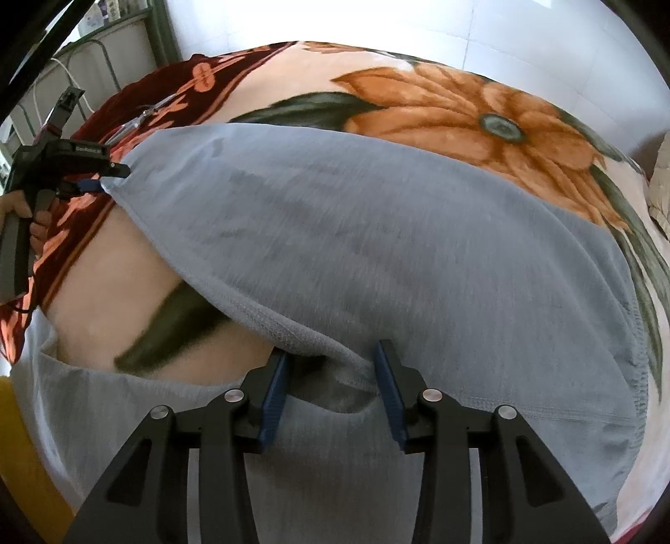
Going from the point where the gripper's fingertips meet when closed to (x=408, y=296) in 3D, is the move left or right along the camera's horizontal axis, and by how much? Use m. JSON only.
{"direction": "right", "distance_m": 0.035}

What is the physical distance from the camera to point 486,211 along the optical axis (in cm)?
15.2

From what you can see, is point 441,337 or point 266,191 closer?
point 441,337

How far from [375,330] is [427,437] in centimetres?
5.9

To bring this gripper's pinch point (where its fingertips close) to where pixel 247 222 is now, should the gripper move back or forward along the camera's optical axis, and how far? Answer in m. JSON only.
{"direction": "forward", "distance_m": 0.027}

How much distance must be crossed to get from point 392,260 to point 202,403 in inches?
4.81

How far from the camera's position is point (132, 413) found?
0.095m

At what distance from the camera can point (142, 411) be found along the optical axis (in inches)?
3.79

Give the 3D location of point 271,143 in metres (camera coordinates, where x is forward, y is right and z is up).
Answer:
(0.205, -0.058, 0.124)

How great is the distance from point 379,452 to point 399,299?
7.3cm

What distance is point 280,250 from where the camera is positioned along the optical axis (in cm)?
14.3

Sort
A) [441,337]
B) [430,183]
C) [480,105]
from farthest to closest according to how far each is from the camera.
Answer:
[480,105] → [430,183] → [441,337]

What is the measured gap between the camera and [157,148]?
23.5cm

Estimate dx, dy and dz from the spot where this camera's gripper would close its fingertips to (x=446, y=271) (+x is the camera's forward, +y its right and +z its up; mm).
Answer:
(1, 58, 41)

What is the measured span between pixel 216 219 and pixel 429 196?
0.146m

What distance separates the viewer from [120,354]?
0.383 ft

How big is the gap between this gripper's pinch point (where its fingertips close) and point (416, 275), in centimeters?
5.7

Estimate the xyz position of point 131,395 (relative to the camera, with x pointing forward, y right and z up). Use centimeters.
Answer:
(10.0, -11.5, -6.5)

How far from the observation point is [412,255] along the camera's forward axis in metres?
0.136

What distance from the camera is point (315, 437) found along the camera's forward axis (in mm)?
93

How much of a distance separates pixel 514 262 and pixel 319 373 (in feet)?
0.431

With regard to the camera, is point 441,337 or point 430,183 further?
point 430,183

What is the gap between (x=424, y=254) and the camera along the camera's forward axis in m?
0.136

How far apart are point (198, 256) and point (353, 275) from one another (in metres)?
0.096

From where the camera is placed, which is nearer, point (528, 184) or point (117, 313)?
point (117, 313)

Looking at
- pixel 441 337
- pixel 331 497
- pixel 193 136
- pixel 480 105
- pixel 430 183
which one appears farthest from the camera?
pixel 480 105

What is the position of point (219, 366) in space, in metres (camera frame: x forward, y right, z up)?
(0.116, -0.058, -0.043)
